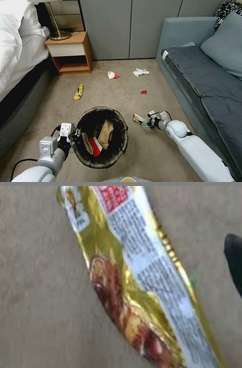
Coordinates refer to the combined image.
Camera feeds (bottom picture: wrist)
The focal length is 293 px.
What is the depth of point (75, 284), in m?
0.252
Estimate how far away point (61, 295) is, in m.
0.250
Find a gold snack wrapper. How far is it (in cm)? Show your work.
Location: (136, 290)
Edges: (107, 314), (187, 276)
Span in the image = sqrt((187 - 107)^2 + (314 - 276)^2) = 89 px
Actual span ≈ 6.9 cm
Depth = focal length * actual span / span in the image = 293 * 6.9 / 89 = 22.7 cm
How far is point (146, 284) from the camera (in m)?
0.232
